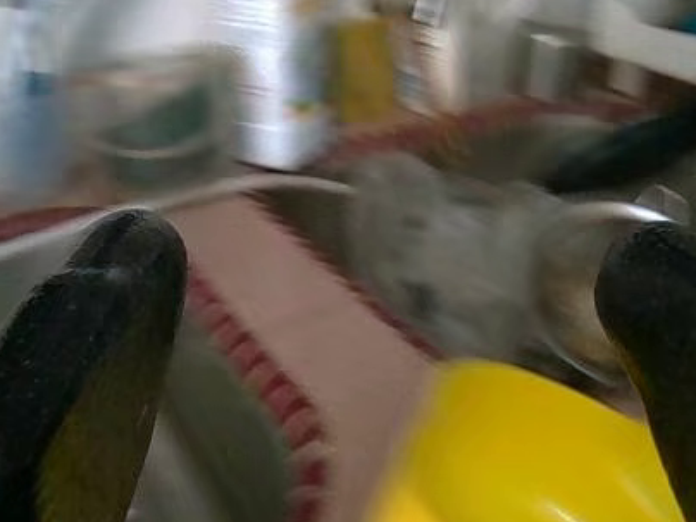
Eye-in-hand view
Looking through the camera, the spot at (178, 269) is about 99 mm away.
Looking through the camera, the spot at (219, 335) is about 374 mm away.
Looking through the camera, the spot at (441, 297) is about 599 mm away.
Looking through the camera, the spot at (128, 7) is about 511 mm away.
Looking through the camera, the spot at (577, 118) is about 695 mm away.
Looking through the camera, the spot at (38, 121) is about 453 mm away.
